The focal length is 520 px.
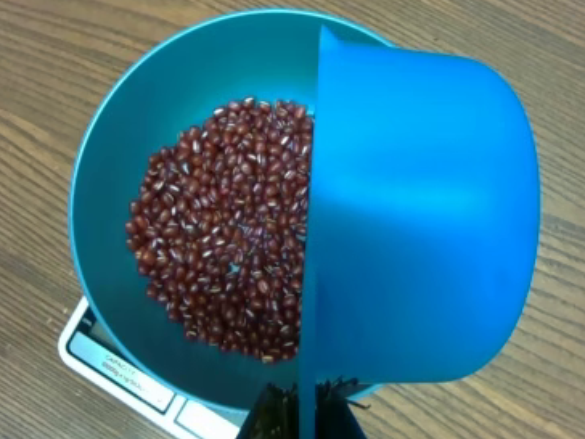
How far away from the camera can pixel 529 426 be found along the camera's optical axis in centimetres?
29.2

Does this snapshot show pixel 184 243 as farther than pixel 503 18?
No

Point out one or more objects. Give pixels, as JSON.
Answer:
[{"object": "blue scoop", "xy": [423, 213]}]

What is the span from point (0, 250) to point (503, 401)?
0.31 m

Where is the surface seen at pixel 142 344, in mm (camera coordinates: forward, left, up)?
(214, 61, -51)

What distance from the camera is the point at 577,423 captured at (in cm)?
29.1

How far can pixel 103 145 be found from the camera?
8.95 inches

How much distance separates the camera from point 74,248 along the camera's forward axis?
0.694ft

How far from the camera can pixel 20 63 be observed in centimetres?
33.3

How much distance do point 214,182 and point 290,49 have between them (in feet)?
0.24

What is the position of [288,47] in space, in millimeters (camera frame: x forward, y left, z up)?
(242, 2, 79)

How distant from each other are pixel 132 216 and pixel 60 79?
137 mm

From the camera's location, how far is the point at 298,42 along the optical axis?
0.24 meters

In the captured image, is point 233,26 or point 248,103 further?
point 248,103

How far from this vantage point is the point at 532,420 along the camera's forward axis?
0.959 ft

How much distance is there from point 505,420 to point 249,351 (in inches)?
6.37

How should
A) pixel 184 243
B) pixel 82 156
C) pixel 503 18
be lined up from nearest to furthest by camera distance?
pixel 82 156, pixel 184 243, pixel 503 18

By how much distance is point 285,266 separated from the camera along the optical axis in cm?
25.9
